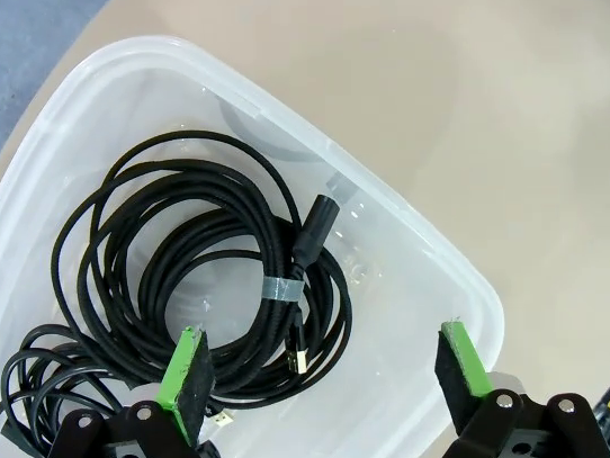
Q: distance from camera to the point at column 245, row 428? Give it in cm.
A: 28.7 centimeters
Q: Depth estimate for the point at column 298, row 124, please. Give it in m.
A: 0.131 meters
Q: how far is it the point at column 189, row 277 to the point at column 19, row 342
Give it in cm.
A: 12.1 centimeters
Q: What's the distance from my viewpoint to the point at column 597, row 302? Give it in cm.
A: 32.2 centimeters
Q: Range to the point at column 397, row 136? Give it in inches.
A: 10.0 inches
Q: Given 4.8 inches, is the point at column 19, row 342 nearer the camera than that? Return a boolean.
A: false
